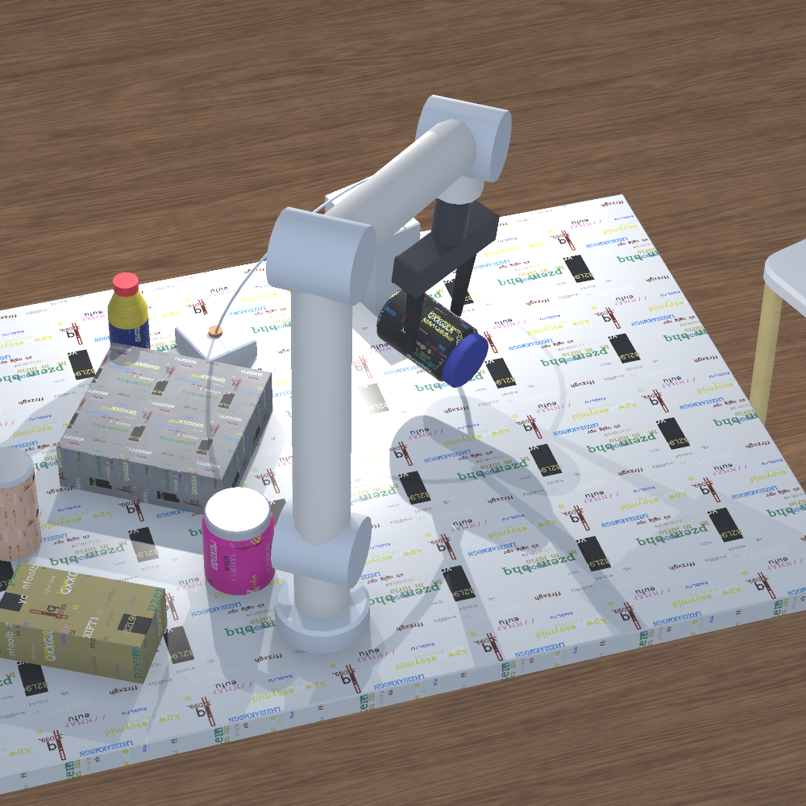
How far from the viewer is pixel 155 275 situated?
4520mm

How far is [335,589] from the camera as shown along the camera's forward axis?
290.8cm

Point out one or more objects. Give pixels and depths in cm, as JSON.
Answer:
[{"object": "jar", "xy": [437, 339], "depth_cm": 314.0}]

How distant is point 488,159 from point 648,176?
1869mm

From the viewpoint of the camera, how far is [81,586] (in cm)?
293.3

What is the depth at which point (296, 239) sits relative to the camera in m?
2.609

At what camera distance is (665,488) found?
3.143m

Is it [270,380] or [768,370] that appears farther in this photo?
[768,370]

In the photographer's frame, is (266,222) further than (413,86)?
No

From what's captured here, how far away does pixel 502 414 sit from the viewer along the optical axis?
10.611 feet

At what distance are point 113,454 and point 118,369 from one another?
0.146 metres

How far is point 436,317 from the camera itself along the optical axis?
315.3 centimetres

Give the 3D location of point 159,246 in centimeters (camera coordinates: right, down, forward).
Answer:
(-41.1, -26.5, 457.8)

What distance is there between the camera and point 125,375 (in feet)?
10.446

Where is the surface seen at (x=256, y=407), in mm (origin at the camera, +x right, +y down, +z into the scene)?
(-170, 5, 3151)

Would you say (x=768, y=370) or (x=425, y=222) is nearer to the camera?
(x=768, y=370)

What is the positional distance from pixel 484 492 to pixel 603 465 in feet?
0.484

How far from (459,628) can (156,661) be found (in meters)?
0.334
